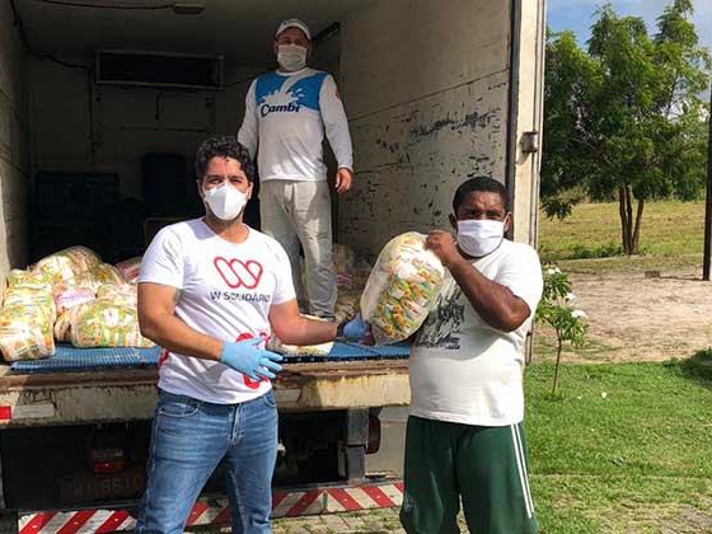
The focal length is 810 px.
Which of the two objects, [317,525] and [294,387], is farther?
[317,525]

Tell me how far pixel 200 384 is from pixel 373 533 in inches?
73.5

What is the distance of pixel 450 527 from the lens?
8.88ft

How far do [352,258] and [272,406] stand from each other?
302 cm

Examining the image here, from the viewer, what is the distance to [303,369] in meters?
3.36

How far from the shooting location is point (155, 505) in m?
2.42

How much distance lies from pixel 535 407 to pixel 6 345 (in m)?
4.24

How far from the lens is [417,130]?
16.0 ft

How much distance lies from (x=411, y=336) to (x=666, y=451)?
10.4 feet

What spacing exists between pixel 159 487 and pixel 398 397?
48.3 inches

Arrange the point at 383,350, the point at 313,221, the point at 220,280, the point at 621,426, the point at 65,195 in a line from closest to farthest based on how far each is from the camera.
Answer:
the point at 220,280 → the point at 383,350 → the point at 313,221 → the point at 621,426 → the point at 65,195

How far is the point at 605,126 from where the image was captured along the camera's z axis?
16.8 meters

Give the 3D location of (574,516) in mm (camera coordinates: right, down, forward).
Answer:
(1110, 1273, 4187)

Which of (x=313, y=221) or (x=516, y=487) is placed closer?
(x=516, y=487)

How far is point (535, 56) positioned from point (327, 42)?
134 inches

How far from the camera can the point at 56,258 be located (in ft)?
14.6

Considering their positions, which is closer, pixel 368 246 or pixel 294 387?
pixel 294 387

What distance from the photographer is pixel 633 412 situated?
20.2ft

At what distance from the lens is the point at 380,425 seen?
3612 mm

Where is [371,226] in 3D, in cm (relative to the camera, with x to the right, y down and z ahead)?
(11, -28, 576)

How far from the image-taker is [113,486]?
3.35 meters

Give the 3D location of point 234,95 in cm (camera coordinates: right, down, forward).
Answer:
(-114, -161, 765)

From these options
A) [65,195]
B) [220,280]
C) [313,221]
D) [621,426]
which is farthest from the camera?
[65,195]
